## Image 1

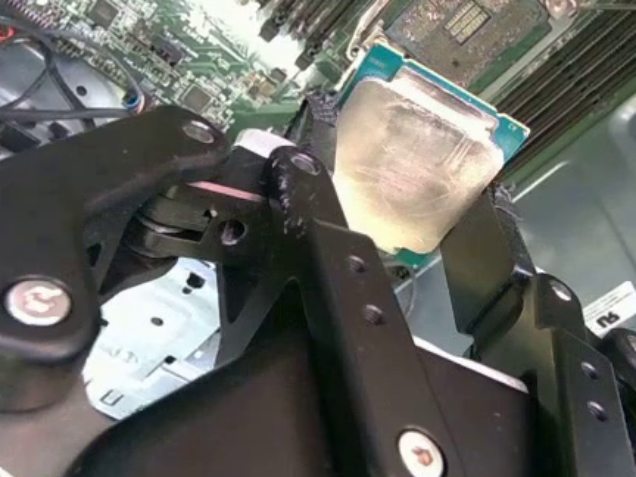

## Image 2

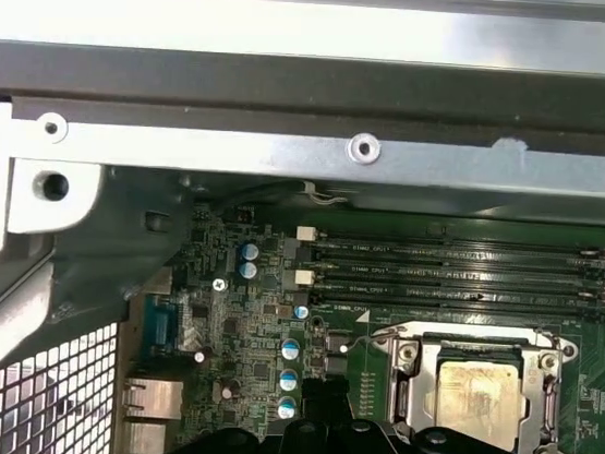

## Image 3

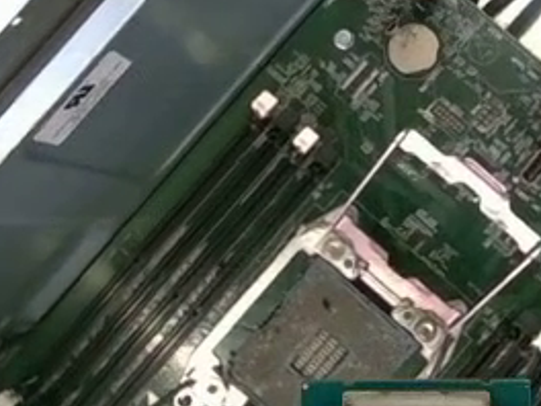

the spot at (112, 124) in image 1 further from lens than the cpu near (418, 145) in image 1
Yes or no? no
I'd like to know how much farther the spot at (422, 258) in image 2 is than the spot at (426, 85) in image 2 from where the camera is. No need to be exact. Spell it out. fifteen centimetres
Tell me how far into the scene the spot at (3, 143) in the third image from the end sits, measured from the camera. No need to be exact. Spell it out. twenty-six centimetres
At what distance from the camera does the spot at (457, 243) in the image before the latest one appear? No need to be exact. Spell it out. twenty-one centimetres
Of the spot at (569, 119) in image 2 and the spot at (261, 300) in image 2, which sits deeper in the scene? the spot at (261, 300) in image 2
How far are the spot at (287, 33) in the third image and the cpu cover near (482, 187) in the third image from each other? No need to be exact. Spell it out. ten centimetres
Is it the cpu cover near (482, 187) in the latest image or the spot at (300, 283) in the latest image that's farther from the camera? the spot at (300, 283) in the latest image
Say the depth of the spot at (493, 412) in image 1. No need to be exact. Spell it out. eight centimetres
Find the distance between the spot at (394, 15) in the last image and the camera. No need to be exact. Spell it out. thirty-one centimetres
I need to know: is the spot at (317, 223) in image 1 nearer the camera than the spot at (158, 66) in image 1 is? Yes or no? yes
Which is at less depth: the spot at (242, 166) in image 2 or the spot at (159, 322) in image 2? the spot at (242, 166) in image 2
